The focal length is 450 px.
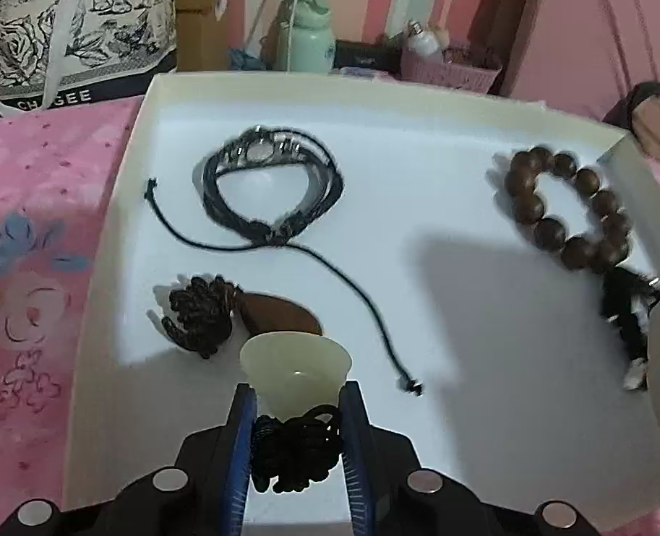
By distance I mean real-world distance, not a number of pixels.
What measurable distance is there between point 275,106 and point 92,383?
0.177m

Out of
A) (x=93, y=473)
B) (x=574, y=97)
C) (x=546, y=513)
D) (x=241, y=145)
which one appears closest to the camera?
(x=546, y=513)

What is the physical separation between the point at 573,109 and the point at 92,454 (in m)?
1.003

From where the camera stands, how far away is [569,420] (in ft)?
0.572

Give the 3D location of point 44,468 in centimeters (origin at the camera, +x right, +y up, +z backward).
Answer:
(-10.1, -7.1, -12.4)

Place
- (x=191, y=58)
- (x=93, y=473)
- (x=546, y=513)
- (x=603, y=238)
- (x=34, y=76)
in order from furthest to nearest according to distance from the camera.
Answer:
(x=191, y=58), (x=34, y=76), (x=603, y=238), (x=93, y=473), (x=546, y=513)

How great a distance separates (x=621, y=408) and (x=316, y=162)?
0.659 ft

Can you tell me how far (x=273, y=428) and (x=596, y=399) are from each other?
0.161 metres

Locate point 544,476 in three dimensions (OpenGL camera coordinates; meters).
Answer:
(0.092, -0.086, -0.158)

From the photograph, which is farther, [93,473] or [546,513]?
[93,473]

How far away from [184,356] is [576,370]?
179 millimetres

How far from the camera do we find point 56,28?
1.110ft

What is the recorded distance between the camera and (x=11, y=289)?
0.157 metres

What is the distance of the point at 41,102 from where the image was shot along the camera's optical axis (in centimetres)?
40.3

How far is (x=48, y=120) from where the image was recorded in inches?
9.17

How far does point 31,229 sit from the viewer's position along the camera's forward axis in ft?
0.555

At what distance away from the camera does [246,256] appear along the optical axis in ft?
0.643

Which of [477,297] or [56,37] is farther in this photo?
[56,37]

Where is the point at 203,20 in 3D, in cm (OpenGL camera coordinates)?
(-17.0, 35.1, -54.3)

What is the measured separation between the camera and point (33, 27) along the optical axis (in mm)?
349

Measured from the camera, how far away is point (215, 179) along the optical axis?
8.09 inches

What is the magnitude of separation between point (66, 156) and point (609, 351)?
303 millimetres

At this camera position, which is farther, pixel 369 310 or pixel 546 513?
pixel 369 310
